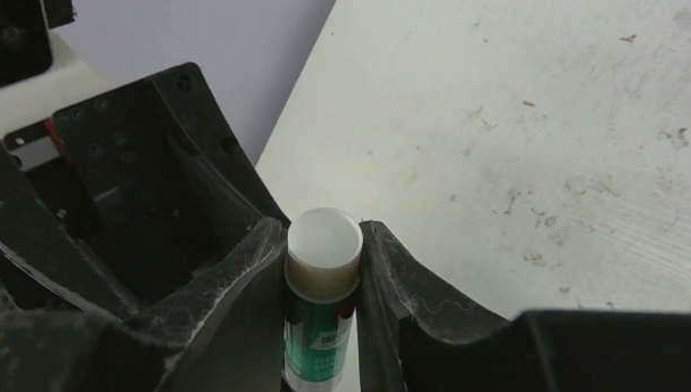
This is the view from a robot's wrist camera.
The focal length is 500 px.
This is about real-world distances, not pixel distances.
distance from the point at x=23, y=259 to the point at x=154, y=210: 6 centimeters
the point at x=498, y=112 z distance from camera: 47 centimeters
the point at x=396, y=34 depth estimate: 61 centimeters
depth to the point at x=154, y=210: 20 centimeters
